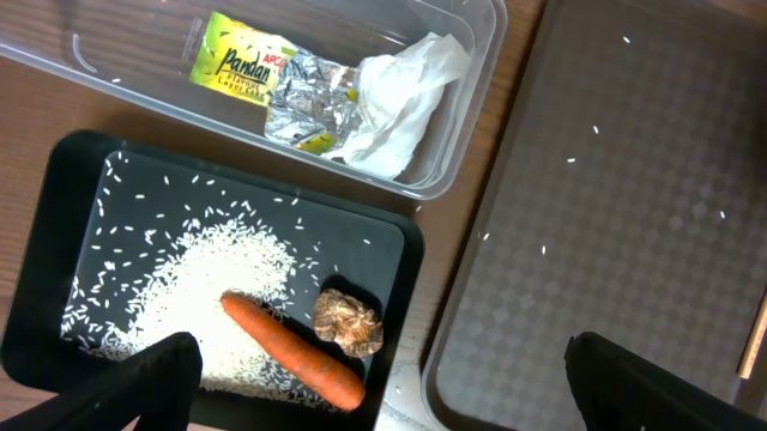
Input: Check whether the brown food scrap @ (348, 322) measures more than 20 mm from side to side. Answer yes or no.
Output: yes
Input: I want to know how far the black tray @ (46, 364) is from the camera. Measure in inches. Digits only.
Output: 11.5
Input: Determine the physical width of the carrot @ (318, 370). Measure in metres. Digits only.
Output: 0.023
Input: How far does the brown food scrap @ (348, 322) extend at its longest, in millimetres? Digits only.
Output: 62
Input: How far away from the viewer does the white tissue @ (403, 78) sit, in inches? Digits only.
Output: 11.1
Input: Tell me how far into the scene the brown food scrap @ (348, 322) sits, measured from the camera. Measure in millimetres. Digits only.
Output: 304
